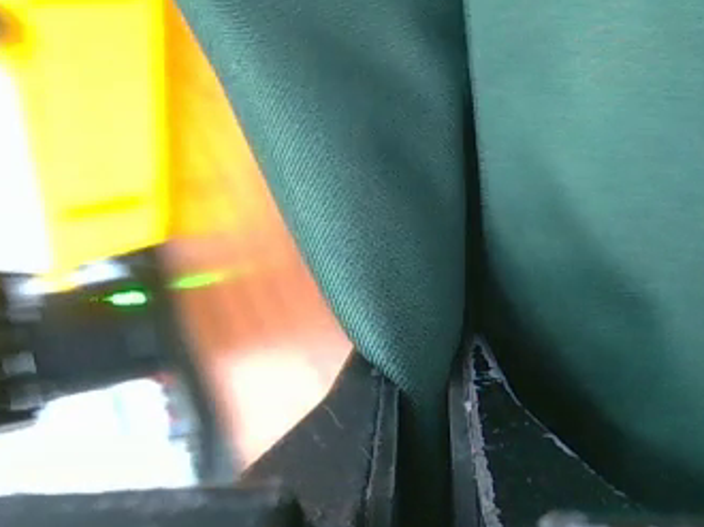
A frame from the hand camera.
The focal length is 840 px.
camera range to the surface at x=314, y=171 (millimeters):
118
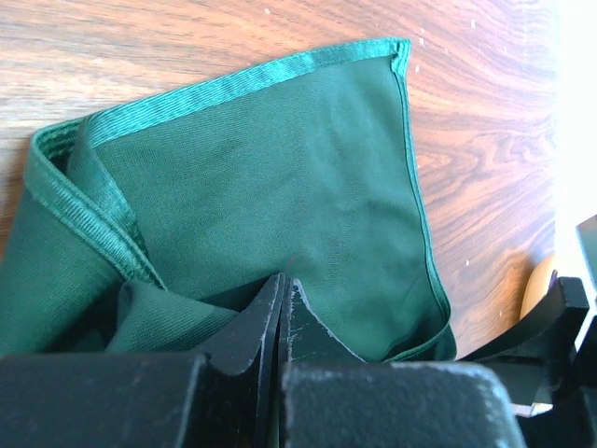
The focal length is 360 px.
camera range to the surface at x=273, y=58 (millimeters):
147
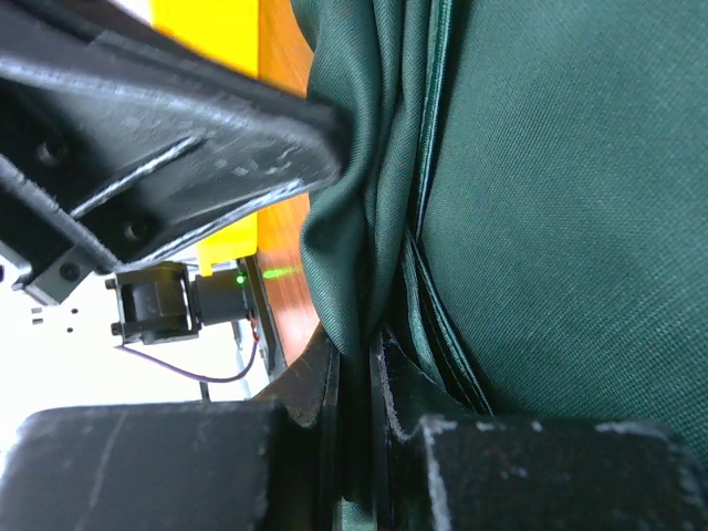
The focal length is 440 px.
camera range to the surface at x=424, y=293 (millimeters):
118
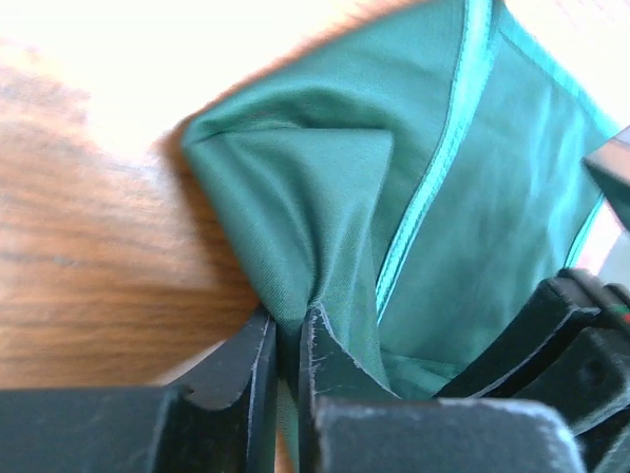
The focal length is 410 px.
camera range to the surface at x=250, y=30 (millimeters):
125
